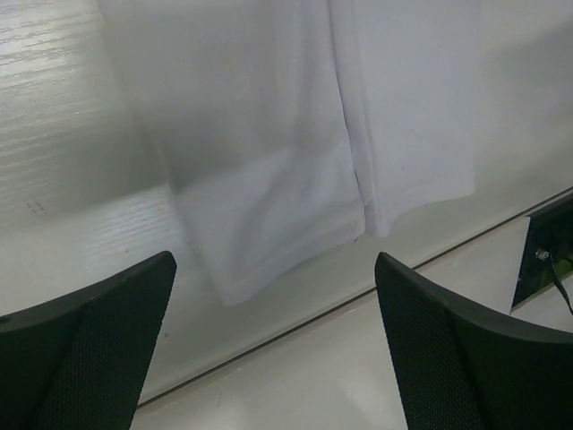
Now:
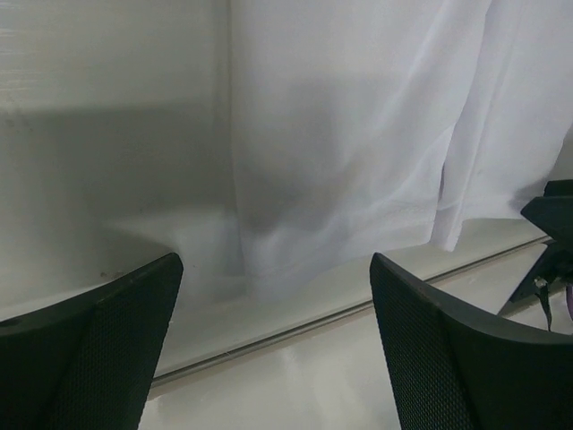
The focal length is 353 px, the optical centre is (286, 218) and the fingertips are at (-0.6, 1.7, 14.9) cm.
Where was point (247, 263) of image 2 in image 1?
[209, 272]
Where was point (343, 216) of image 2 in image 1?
[280, 227]
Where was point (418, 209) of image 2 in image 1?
[345, 208]
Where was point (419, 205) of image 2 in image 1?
[345, 205]
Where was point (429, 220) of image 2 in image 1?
[358, 216]
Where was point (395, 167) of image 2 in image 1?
[310, 181]
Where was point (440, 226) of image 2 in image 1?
[369, 218]
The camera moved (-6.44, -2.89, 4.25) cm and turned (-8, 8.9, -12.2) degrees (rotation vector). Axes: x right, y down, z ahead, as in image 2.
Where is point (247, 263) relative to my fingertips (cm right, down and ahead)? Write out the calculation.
In image 1: (209, 272)
Lens distortion: small
Without the rotation = (209, 272) rotated by (8, -8.9, 12.2) degrees = (145, 200)
Disparity in x = 145 - 247 = -102 px
Pixels from centre = 145 - 286 = -141 px
Depth = (focal length * move right - pixels from centre * move ahead) / disparity = (353 * (-6.44) - (-141) * 4.25) / (-102) = (-2273.32 - (-599.25)) / (-102) = -1674.07 / (-102) = 16.4 cm
Right of the camera = (x - centre x) * depth / focal length = (247 - 286) * 16.4 / 353 = -1.8 cm
Down from the camera = (y - centre y) * depth / focal length = (263 - 218) * 16.4 / 353 = 2.1 cm
From the fingertips = (right, down, depth) - fingertips = (-1.8, 2.1, 16.4) - (-0.6, 1.7, 14.9) = (-1.2, 0.4, 1.5) cm
Would the fingertips close on that exact spot? maybe
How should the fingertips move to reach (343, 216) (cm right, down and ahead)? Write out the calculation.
In image 1: (280, 227)
Lens distortion: small
Without the rotation = (280, 227) rotated by (8, -8.9, 12.2) degrees = (228, 170)
Disparity in x = 228 - 343 = -115 px
Pixels from centre = 228 - 286 = -58 px
Depth = (focal length * move right - pixels from centre * move ahead) / disparity = (353 * (-6.44) - (-58) * 4.25) / (-115) = (-2273.32 - (-246.5)) / (-115) = -2026.82 / (-115) = 17.6 cm
Right of the camera = (x - centre x) * depth / focal length = (343 - 286) * 17.6 / 353 = 2.8 cm
Down from the camera = (y - centre y) * depth / focal length = (216 - 218) * 17.6 / 353 = -0.1 cm
From the fingertips = (right, down, depth) - fingertips = (2.8, -0.1, 17.6) - (-0.6, 1.7, 14.9) = (3.4, -1.8, 2.7) cm
Would the fingertips close on that exact spot? no
